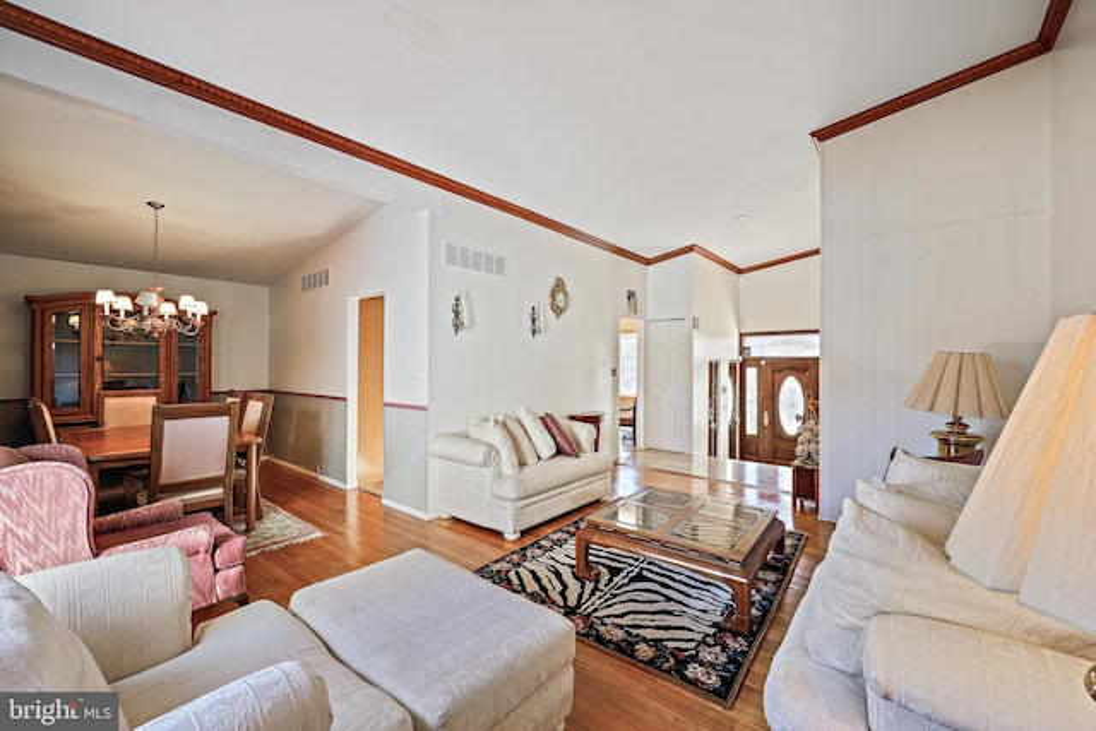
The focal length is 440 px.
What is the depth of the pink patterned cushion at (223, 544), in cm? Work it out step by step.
Edge pixels: (196, 513), (239, 565)
Physical size ≈ 32.9 cm
Size in pixels = √((239 − 196)² + (565 − 513)²) = 67 px
Distance from the camera = focal length × physical size / size in pixels = 440 × 32.9 / 67 = 216.1 cm
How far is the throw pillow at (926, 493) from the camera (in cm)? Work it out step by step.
Edge pixels: (868, 480), (966, 501)
Physical size ≈ 36.2 cm
Size in pixels = √((966 − 868)² + (501 − 480)²) = 100 px
Distance from the camera = focal length × physical size / size in pixels = 440 × 36.2 / 100 = 159.3 cm
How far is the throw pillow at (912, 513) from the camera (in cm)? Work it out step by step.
Edge pixels: (856, 483), (951, 531)
Physical size ≈ 34.1 cm
Size in pixels = √((951 − 856)² + (531 − 483)²) = 106 px
Distance from the camera = focal length × physical size / size in pixels = 440 × 34.1 / 106 = 141.5 cm
